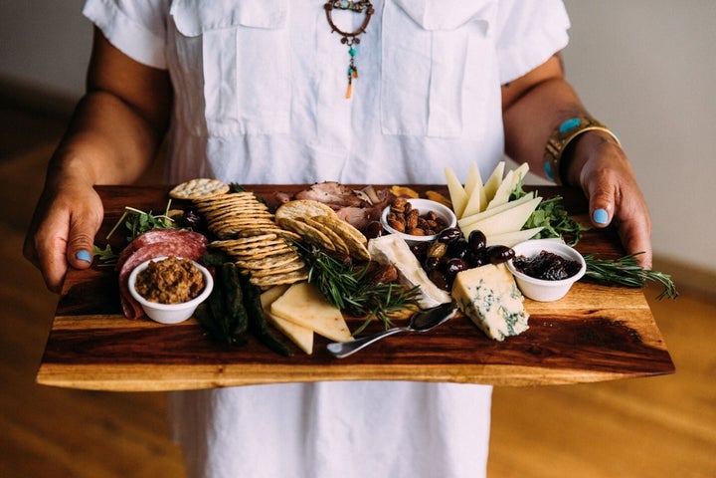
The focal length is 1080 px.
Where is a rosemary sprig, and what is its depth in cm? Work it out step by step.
Location: (356, 288)
Edges: (296, 249), (416, 309)
Span in the image = √((416 − 296)² + (309 − 249)²) = 134 px
Actual span ≈ 11.9 cm
Depth = focal length × actual span / span in the image = 1080 × 11.9 / 134 = 95.9 cm
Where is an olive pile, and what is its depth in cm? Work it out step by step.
Location: (457, 255)
Edges: (419, 260), (513, 250)
Span in the image = √((513 − 419)² + (260 − 250)²) = 95 px
Actual span ≈ 8.8 cm
Depth = focal length × actual span / span in the image = 1080 × 8.8 / 95 = 100.0 cm
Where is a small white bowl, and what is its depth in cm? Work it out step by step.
Location: (170, 308)
Edges: (129, 293), (206, 298)
Span in the image = √((206 − 129)² + (298 − 293)²) = 77 px
Actual span ≈ 6.5 cm
Depth = focal length × actual span / span in the image = 1080 × 6.5 / 77 = 91.2 cm
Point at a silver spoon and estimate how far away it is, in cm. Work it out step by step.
Location: (413, 326)
Edges: (331, 353), (456, 308)
Span in the image = √((456 − 331)² + (353 − 308)²) = 133 px
Actual span ≈ 11.6 cm
Depth = focal length × actual span / span in the image = 1080 × 11.6 / 133 = 94.2 cm
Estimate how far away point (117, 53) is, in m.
1.166
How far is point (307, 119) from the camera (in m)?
1.140
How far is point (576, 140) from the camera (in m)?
1.153
